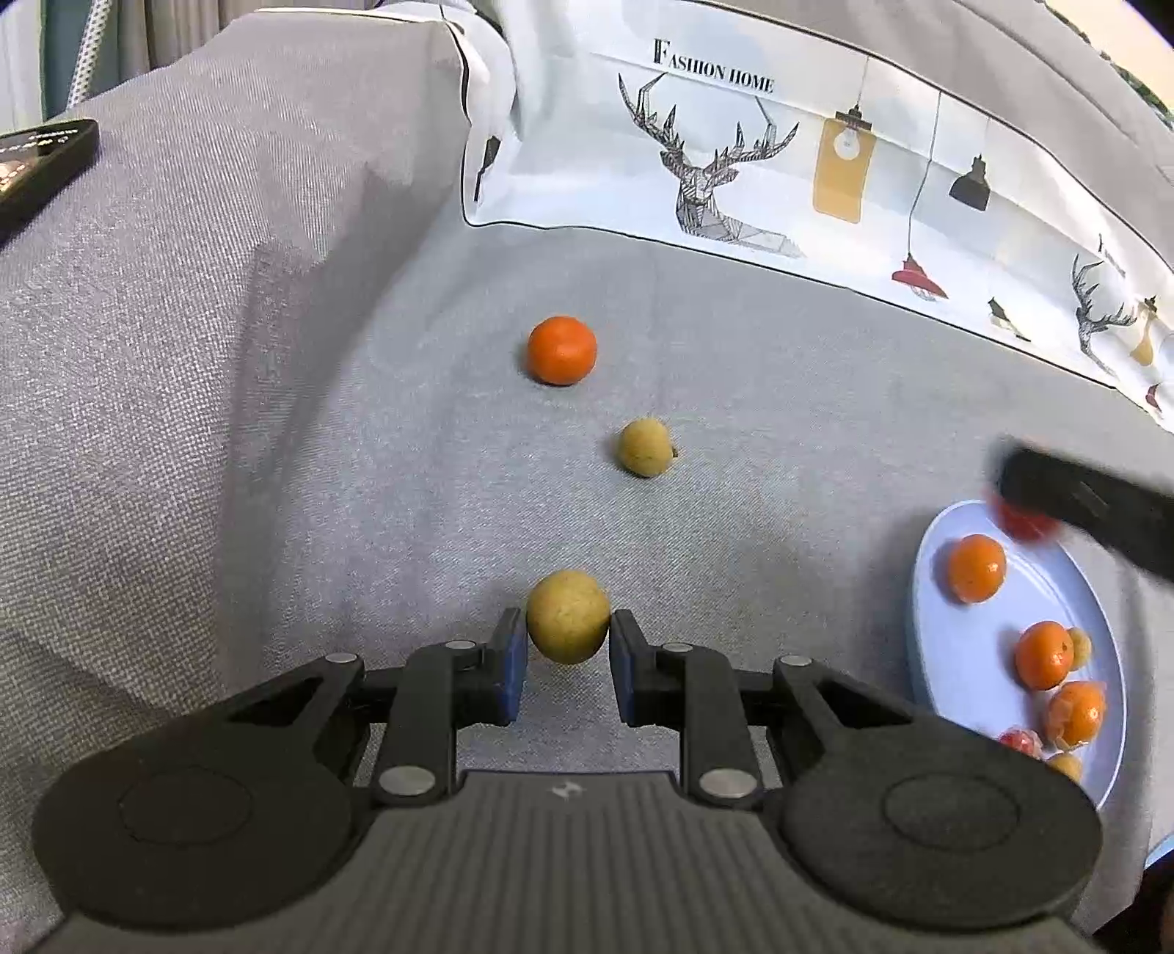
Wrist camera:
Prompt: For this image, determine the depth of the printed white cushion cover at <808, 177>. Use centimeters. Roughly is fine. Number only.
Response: 46

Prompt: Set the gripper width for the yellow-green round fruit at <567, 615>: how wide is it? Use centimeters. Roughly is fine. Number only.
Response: 2

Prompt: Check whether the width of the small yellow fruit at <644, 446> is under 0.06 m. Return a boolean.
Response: true

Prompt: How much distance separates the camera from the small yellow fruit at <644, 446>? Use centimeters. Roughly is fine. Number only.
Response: 25

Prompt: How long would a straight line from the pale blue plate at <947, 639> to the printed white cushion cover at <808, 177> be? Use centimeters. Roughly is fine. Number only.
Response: 47

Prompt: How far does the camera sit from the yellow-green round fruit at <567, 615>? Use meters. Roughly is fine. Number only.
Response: 0.14

